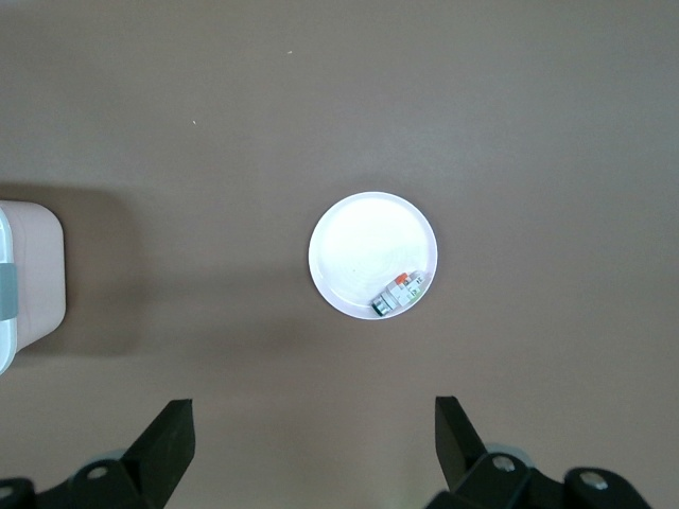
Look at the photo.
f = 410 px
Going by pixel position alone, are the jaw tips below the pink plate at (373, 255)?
Yes
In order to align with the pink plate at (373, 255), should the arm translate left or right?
Right
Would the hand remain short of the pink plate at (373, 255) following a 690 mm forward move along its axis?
No
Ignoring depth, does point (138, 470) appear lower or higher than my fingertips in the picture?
Lower
